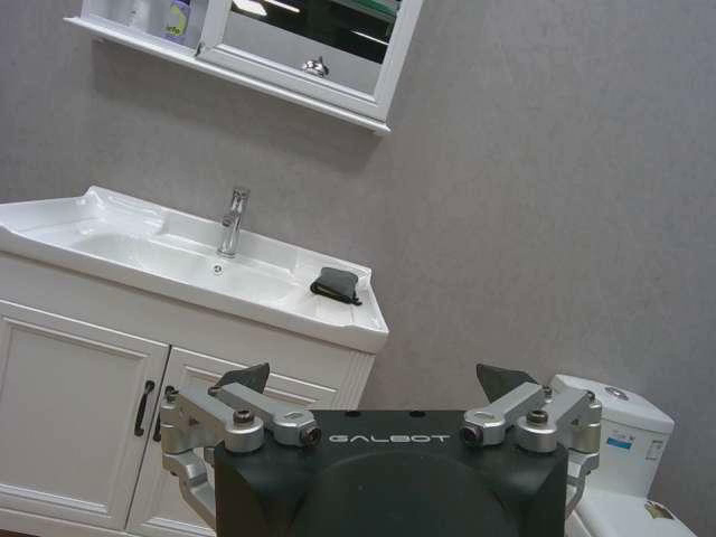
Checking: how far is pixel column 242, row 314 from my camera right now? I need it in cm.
About 78.5 cm.

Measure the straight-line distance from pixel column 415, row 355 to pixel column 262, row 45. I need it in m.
About 0.955 m.

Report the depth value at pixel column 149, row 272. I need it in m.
About 0.754 m.

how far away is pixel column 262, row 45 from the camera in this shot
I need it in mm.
About 1044 mm.

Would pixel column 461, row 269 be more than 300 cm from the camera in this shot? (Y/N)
N.

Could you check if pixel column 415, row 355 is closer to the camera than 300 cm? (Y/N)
Y.

